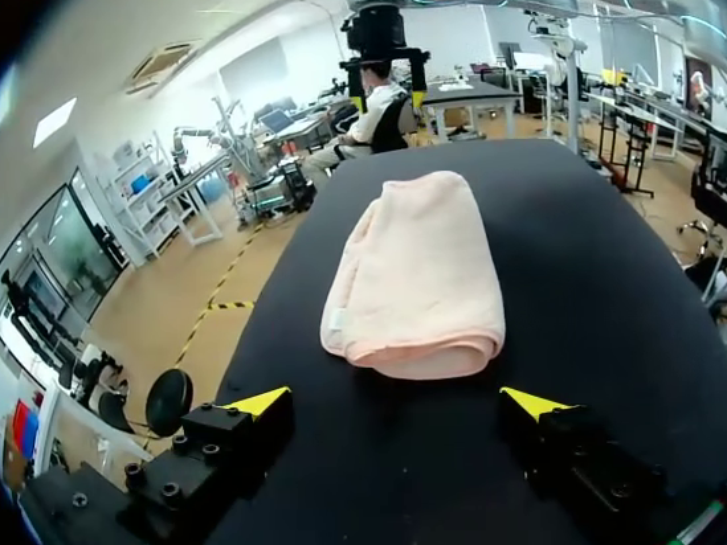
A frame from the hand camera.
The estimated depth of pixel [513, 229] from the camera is 0.378 m.
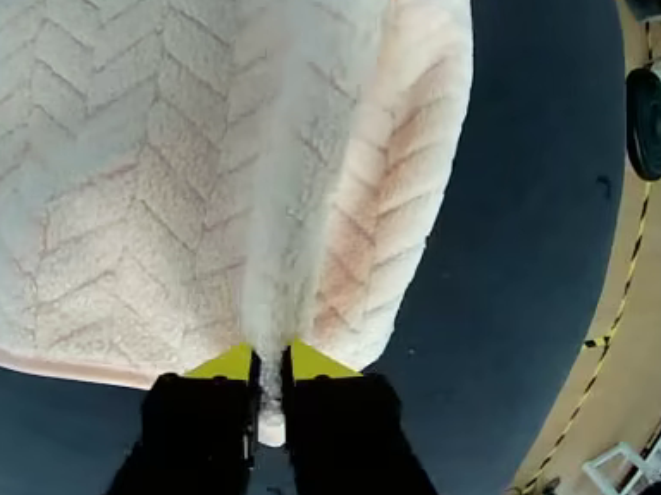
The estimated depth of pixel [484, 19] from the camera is 0.140 m.
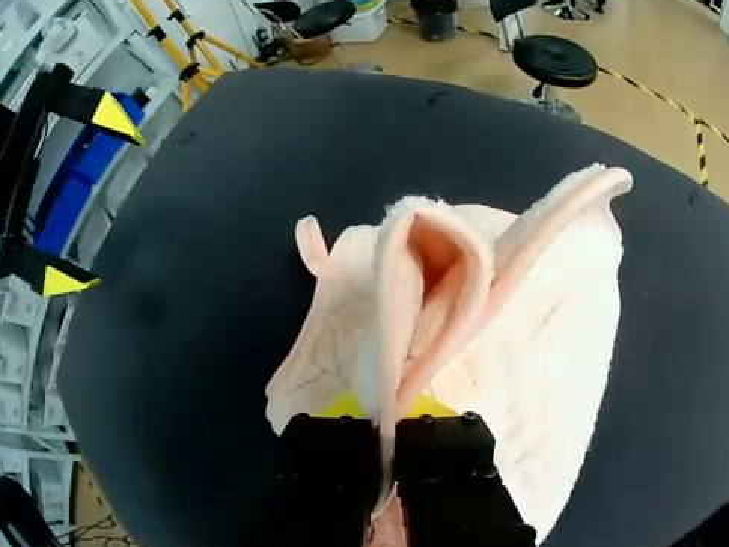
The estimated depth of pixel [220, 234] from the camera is 0.307 m.
